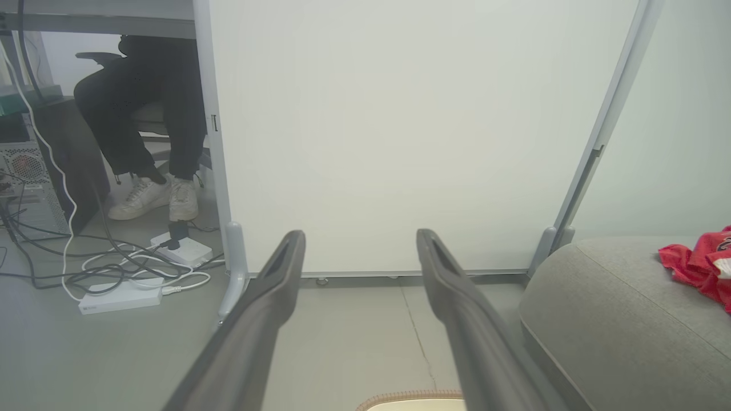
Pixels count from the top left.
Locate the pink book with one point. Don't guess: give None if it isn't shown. None
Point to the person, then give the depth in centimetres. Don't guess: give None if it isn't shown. (140, 103), 109 cm
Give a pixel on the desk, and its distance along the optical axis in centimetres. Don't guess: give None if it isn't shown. (97, 23), 67 cm
